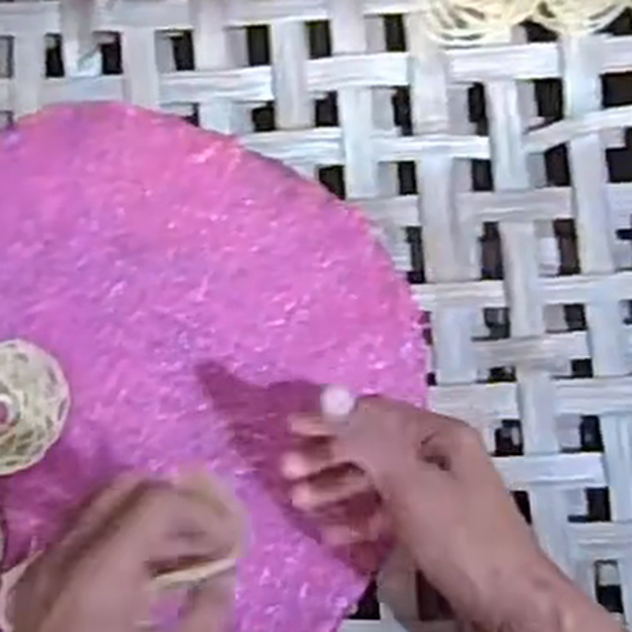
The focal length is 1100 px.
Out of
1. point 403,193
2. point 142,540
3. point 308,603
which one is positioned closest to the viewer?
point 142,540

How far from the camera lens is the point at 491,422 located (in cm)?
61.7

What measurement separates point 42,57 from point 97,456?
246 millimetres

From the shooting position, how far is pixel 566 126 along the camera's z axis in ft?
2.12

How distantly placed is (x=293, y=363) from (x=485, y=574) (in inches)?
7.67

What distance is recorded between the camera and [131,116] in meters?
0.66

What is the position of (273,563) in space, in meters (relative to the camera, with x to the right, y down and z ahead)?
(-0.023, 0.136, 0.597)

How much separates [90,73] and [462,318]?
26.8 cm

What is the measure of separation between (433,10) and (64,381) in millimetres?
305

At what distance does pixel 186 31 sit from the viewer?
2.207 ft

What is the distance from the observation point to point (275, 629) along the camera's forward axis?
1.930ft

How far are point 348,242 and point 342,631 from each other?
0.22 metres

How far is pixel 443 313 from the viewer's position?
0.63 m

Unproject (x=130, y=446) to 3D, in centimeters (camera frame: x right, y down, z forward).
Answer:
(-10.5, 7.4, 61.9)

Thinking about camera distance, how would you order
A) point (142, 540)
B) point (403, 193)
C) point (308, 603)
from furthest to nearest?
point (403, 193)
point (308, 603)
point (142, 540)

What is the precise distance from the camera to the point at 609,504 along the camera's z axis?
594 mm

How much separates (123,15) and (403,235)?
216mm

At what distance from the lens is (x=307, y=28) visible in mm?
677

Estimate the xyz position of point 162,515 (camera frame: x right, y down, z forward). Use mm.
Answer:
(-61, 80, 435)

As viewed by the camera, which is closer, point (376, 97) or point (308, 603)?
point (308, 603)

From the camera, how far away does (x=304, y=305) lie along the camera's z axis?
629mm

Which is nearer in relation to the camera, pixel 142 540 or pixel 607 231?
pixel 142 540

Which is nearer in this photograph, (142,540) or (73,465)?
(142,540)
